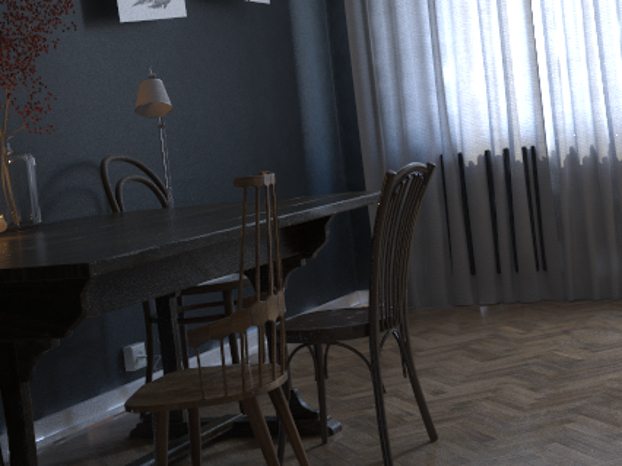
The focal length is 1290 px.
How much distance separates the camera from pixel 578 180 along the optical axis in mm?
5936

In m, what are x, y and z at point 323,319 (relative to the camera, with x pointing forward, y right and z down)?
(3.71, 0.04, 0.24)

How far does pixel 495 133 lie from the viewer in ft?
20.0

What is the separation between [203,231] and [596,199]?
3.19 m

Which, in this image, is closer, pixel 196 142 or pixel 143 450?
pixel 143 450

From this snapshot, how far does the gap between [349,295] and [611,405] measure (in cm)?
276

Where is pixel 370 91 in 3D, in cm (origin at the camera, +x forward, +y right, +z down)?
(635, 29, -70)

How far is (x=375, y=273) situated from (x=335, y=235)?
3.04 m

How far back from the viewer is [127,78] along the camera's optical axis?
501 centimetres

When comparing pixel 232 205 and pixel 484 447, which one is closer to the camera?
pixel 484 447

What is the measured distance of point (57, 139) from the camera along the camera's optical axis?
4.61 m

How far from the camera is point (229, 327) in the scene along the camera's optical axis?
2907 millimetres

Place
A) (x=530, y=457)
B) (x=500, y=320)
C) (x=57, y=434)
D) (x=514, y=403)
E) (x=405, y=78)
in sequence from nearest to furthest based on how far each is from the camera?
(x=530, y=457)
(x=514, y=403)
(x=57, y=434)
(x=500, y=320)
(x=405, y=78)

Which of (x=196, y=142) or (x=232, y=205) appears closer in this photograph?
(x=232, y=205)

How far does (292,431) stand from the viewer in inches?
126

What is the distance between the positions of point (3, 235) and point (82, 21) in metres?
1.18

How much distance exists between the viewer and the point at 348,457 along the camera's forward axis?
147 inches

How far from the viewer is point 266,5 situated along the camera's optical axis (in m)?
6.03

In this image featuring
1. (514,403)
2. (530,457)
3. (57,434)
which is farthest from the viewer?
(57,434)

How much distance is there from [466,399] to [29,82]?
1818mm

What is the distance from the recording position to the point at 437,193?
6.26m

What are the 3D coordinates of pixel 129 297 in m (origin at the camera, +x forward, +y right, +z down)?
(3.19, -0.43, 0.15)

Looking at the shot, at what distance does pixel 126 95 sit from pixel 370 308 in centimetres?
186
